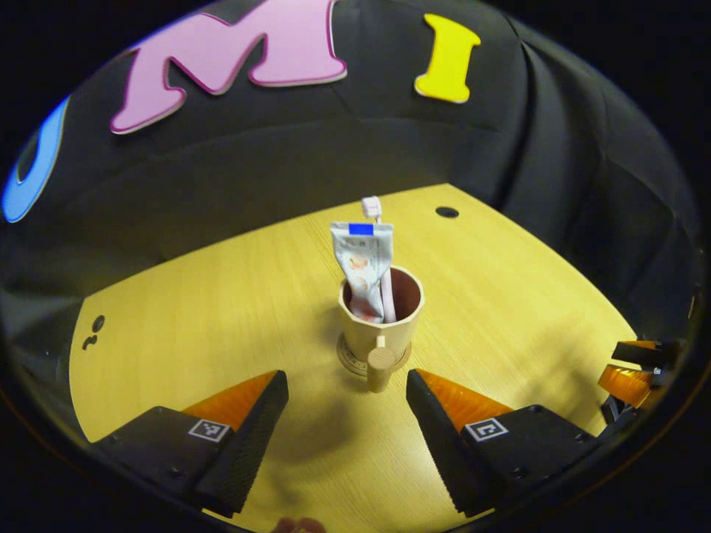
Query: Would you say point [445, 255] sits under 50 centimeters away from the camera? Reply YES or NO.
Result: YES.
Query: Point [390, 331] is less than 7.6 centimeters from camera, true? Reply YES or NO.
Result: NO.
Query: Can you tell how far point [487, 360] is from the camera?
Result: 23.5 centimeters.
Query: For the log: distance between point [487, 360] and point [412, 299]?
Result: 14.1 centimeters.
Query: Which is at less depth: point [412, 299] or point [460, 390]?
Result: Point [460, 390].
